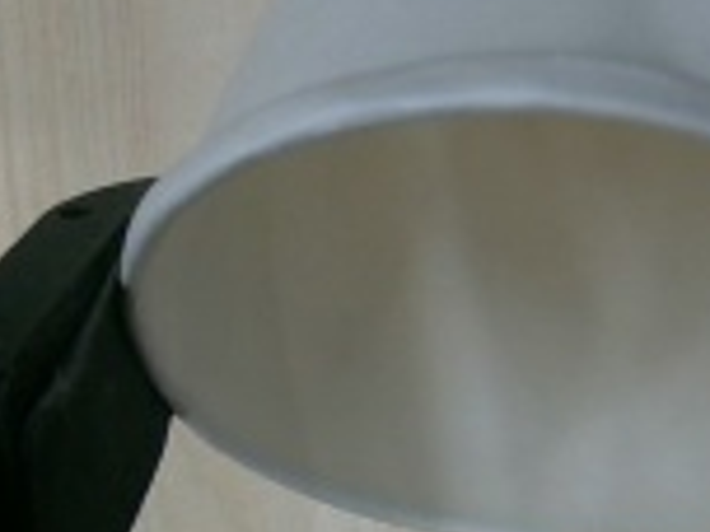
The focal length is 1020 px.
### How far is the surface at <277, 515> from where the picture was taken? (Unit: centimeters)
It's 22.1 cm away.

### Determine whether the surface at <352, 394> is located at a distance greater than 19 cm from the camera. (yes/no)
no

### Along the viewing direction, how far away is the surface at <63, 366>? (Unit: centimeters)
Roughly 7.1 cm.

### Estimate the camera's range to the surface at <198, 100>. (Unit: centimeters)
Around 20.6 cm.

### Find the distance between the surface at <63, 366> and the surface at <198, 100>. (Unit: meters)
0.141 m or so.

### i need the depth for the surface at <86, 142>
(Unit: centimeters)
Roughly 21.6 cm.

